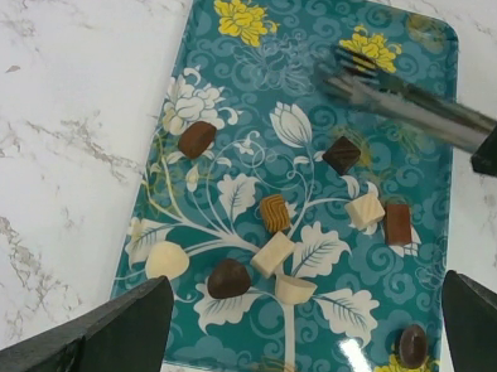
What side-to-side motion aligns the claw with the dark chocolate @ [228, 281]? Left by 6.0 centimeters.
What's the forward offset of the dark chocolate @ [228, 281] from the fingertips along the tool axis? 12.9 centimeters.
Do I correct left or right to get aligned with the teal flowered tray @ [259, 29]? Left.
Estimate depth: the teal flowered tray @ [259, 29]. 48.0 centimeters.
